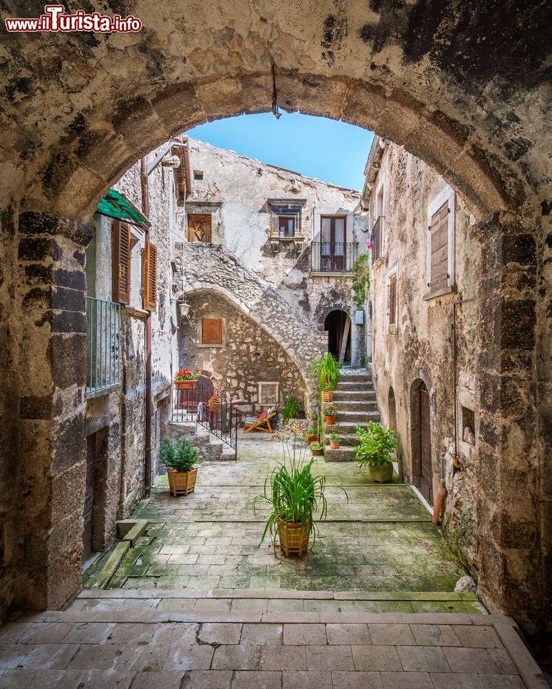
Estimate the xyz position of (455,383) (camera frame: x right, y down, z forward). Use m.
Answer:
(2.12, 0.46, 4.51)

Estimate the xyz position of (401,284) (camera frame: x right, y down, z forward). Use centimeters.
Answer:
(239, -113, 725)

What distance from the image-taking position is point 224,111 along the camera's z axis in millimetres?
2605

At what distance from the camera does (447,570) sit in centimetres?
411

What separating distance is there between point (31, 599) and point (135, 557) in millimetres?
2216

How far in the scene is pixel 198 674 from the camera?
6.81 ft

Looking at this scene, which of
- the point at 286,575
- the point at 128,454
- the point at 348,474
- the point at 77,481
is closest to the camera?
the point at 77,481

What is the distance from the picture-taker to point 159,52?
6.77ft

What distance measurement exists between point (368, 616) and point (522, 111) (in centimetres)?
323

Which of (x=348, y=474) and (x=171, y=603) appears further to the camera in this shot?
(x=348, y=474)

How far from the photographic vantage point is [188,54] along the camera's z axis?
2.10 m

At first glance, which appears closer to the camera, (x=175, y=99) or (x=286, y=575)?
(x=175, y=99)

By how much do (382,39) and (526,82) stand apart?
31.9 inches

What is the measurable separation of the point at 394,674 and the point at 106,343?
423 cm

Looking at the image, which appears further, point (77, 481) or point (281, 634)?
point (77, 481)

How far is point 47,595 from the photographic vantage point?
2.50 meters

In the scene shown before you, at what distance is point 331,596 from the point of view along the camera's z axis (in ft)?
9.87

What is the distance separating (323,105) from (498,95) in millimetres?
1035

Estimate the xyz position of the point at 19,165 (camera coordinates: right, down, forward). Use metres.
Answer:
(-1.60, -1.11, 2.38)

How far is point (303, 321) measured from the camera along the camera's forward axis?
10789 millimetres

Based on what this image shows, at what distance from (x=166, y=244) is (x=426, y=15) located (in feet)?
24.8

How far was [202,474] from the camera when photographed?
25.1 ft

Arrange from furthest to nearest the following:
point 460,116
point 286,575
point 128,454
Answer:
point 128,454 → point 286,575 → point 460,116
